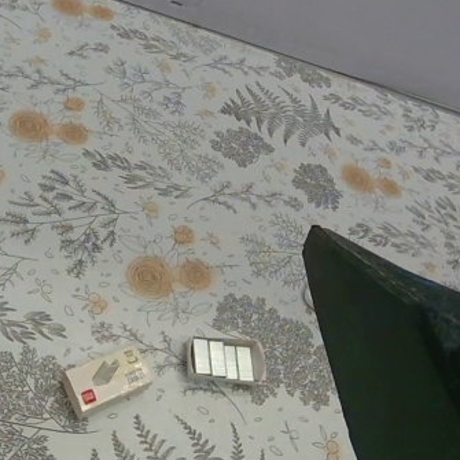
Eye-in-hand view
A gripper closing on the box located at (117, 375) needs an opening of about 0.031 metres.
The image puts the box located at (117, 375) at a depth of 0.367 metres.
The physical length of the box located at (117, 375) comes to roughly 0.057 metres.
